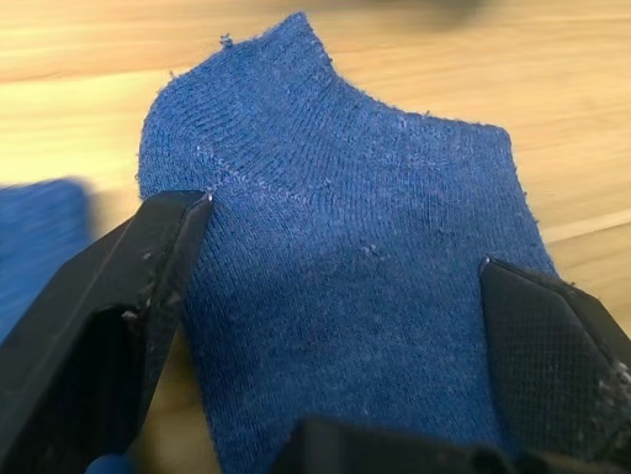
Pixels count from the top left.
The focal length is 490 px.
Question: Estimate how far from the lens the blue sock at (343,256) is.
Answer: Depth: 10.4 centimeters.

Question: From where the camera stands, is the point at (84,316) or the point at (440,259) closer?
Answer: The point at (84,316) is closer to the camera.

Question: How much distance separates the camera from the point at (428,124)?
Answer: 12.8 centimeters, roughly.

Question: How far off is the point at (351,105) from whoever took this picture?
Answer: That's 12.4 centimeters.

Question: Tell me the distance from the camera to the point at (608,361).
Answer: Roughly 6.9 centimeters from the viewpoint.

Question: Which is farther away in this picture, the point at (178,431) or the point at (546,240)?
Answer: The more distant is the point at (546,240).

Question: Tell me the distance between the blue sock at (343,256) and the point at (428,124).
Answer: I'd say 4.7 centimeters.

